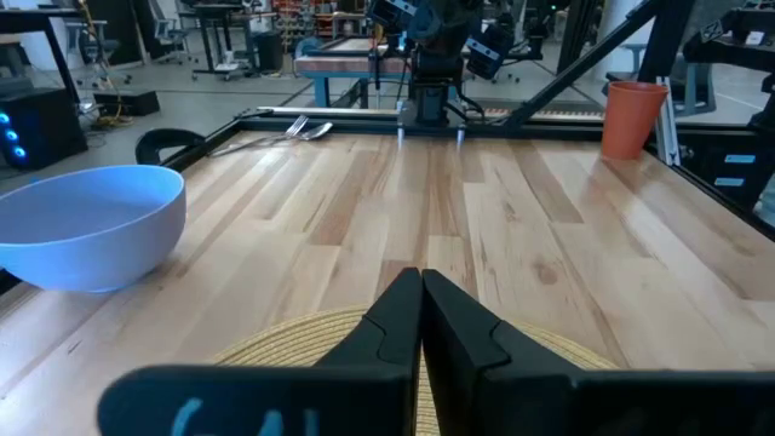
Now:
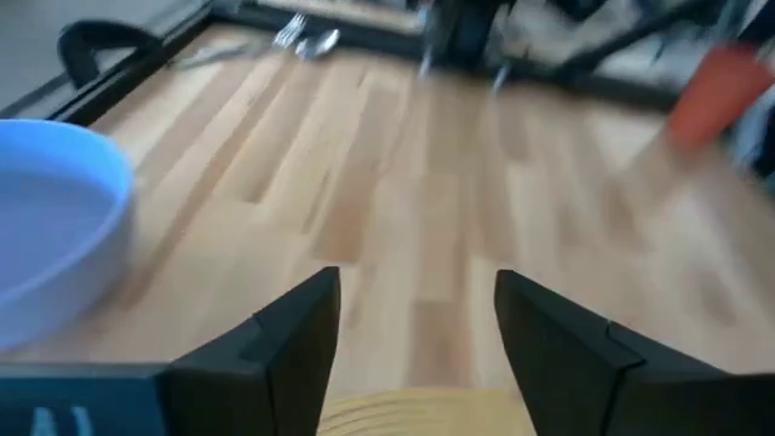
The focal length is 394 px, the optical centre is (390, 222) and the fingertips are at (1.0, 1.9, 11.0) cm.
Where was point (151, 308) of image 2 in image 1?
[193, 276]
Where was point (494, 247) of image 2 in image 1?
[449, 229]
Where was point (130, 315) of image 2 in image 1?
[178, 281]
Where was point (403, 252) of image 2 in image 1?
[376, 236]
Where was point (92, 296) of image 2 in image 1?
[146, 267]
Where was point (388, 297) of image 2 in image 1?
[362, 260]
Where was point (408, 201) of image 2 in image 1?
[382, 209]
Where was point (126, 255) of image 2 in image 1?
[174, 250]
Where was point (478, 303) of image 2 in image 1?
[434, 259]
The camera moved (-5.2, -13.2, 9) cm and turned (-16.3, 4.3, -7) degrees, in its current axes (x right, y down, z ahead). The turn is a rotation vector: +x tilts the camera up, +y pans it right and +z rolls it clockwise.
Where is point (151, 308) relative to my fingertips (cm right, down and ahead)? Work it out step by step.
In image 1: (193, 276)
Lens distortion: small
Without the rotation = (193, 276) rotated by (16.3, -4.3, 7) degrees = (154, 135)
Parallax in y = 135 − 308 = -173 px
Pixels from centre = 135 − 222 = -87 px
Depth = (focal length × move down − pixels from centre × move ahead) / parallax = (394 × (-13.2) − (-87) × 9) / (-173) = (-5200.8 − (-783)) / (-173) = -4417.8 / (-173) = 25.5 cm
Right of the camera = (x − centre x) × depth / focal length = (151 − 390) × 25.5 / 394 = -15.5 cm
Down from the camera = (y − centre y) × depth / focal length = (308 − 222) × 25.5 / 394 = 5.6 cm
Offset = (right, down, depth) − fingertips = (-15.5, 5.6, 25.5) − (1.0, 1.9, 11.0) = (-16.5, 3.7, 14.5) cm
Between the fingers? no
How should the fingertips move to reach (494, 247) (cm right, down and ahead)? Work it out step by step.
In image 1: (449, 229)
Lens distortion: small
Without the rotation = (449, 229) rotated by (16.3, -4.3, 7) degrees = (426, 121)
Parallax in y = 121 − 247 = -126 px
Pixels from centre = 121 − 222 = -101 px
Depth = (focal length × move down − pixels from centre × move ahead) / parallax = (394 × (-13.2) − (-101) × 9) / (-126) = (-5200.8 − (-909)) / (-126) = -4291.8 / (-126) = 34.1 cm
Right of the camera = (x − centre x) × depth / focal length = (494 − 390) × 34.1 / 394 = 9.0 cm
Down from the camera = (y − centre y) × depth / focal length = (247 − 222) × 34.1 / 394 = 2.2 cm
Offset = (right, down, depth) − fingertips = (9.0, 2.2, 34.1) − (1.0, 1.9, 11.0) = (8.0, 0.3, 23.1) cm
Between the fingers? no
